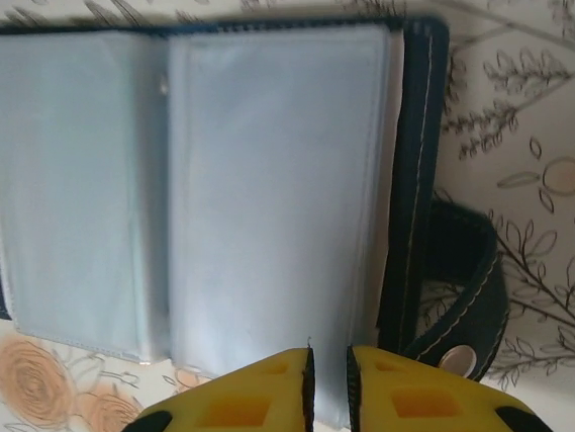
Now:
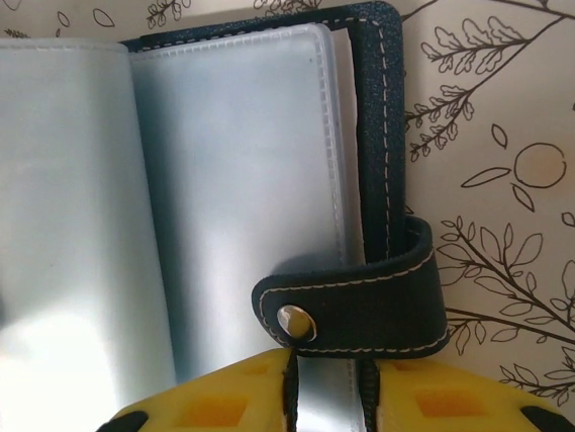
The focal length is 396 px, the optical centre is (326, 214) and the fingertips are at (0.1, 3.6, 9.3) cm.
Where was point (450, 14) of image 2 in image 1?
[511, 44]
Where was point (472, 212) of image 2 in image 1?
[503, 208]
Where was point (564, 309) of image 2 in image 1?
[564, 295]
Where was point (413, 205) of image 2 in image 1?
[454, 195]
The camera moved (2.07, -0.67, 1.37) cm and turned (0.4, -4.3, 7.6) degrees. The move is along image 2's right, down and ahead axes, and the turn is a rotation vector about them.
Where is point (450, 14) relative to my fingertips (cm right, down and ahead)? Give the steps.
Same point in image 1: (511, 44)
Lens distortion: small
Corrected for the turn = (511, 44) rotated by (-0.4, 4.3, -7.6) degrees = (523, 15)
Disparity in x = 523 - 450 = 73 px
Pixels from centre = 523 - 326 = 197 px
Depth = (focal length * move right - pixels from centre * move ahead) / disparity = (396 * 2.07 - 197 * 1.37) / 73 = (819.72 - 269.89) / 73 = 549.83 / 73 = 7.5 cm
Right of the camera = (x - centre x) * depth / focal length = (450 - 326) * 7.5 / 396 = 2.3 cm
Down from the camera = (y - centre y) * depth / focal length = (14 - 214) * 7.5 / 396 = -3.8 cm
Offset = (right, down, depth) - fingertips = (2.3, -3.8, 7.5) - (0.1, 3.6, 9.3) = (2.2, -7.4, -1.8) cm
Between the fingers? no
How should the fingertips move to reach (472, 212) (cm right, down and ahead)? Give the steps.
Same point in image 1: (503, 208)
Lens distortion: small
Corrected for the turn = (503, 208) rotated by (-0.4, 4.3, -7.6) degrees = (538, 184)
Disparity in x = 538 - 472 = 66 px
Pixels from centre = 538 - 326 = 212 px
Depth = (focal length * move right - pixels from centre * move ahead) / disparity = (396 * 2.07 - 212 * 1.37) / 66 = (819.72 - 290.44) / 66 = 529.28 / 66 = 8.0 cm
Right of the camera = (x - centre x) * depth / focal length = (472 - 326) * 8.0 / 396 = 2.9 cm
Down from the camera = (y - centre y) * depth / focal length = (212 - 214) * 8.0 / 396 = 0.0 cm
Offset = (right, down, depth) - fingertips = (2.9, 0.0, 8.0) - (0.1, 3.6, 9.3) = (2.8, -3.6, -1.3) cm
Between the fingers? no
